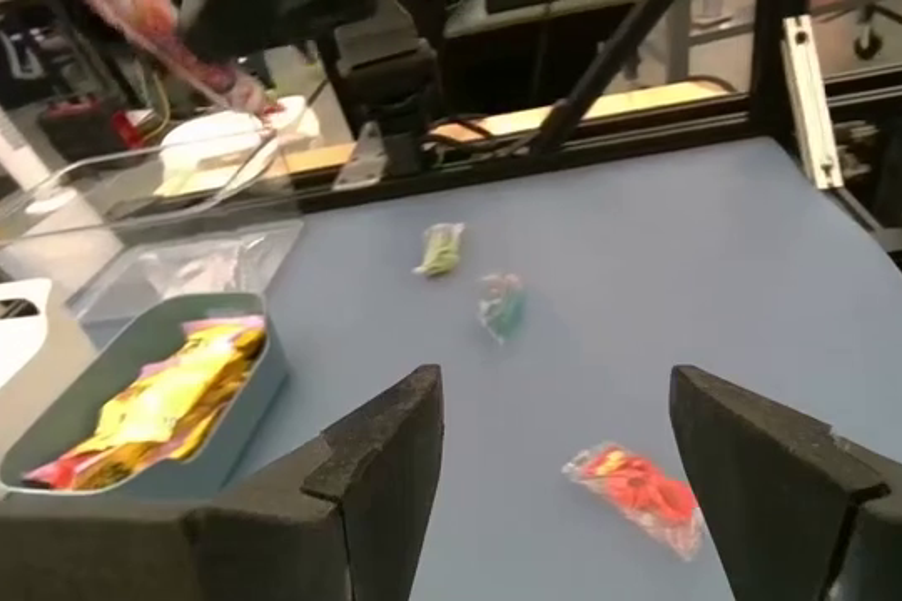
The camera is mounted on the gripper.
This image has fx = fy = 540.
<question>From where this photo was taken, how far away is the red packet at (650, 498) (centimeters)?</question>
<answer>25.9 cm</answer>
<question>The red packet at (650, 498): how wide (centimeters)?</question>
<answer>2.8 cm</answer>
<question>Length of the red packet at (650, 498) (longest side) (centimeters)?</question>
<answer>6.7 cm</answer>
